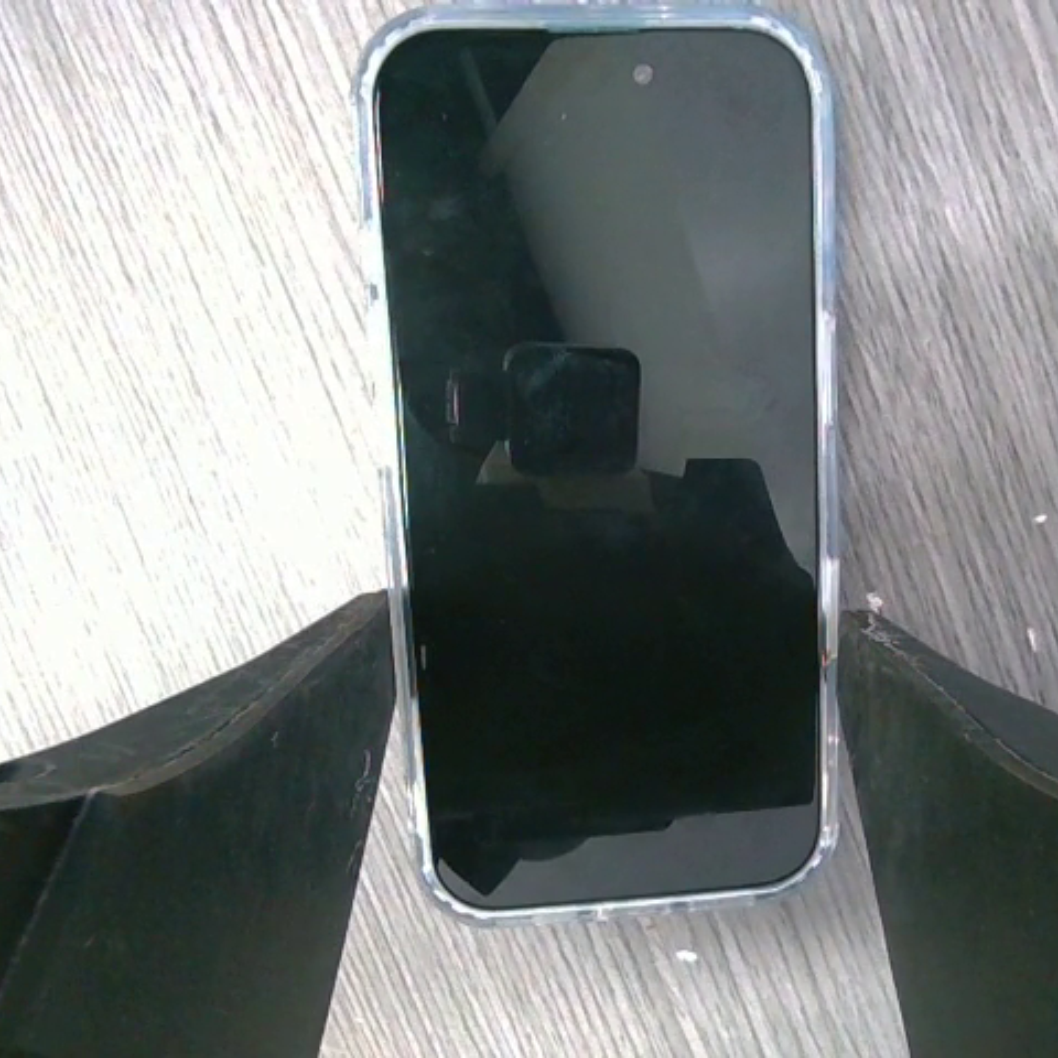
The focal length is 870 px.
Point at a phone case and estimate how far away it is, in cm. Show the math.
Pixel: (801, 45)
Edges: (380, 467), (834, 447)
Size in the image = sqrt((834 - 380)^2 + (467 - 447)^2) = 454 px
True size ≈ 7.3 cm
Depth = focal length * true size / size in the image = 870 * 7.3 / 454 = 14.0 cm
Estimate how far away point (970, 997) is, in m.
0.090
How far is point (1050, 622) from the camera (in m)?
0.153
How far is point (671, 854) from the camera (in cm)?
14.8
